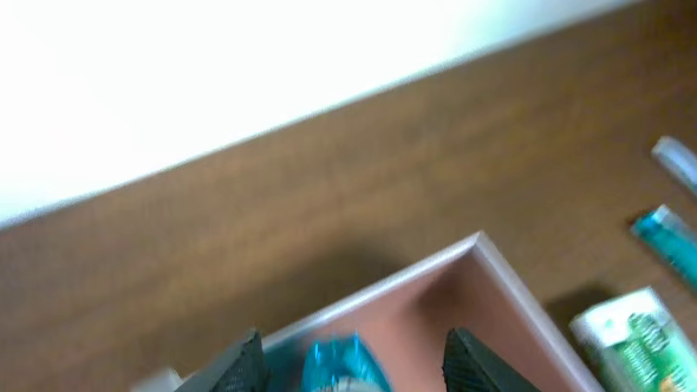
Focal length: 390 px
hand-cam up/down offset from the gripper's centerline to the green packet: Down: 0.137m
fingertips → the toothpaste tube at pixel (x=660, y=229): 0.343m
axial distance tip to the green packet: 0.100m
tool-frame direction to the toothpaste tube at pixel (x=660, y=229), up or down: Down
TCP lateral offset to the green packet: Right: 0.196m
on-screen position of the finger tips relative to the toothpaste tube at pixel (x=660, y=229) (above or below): Below
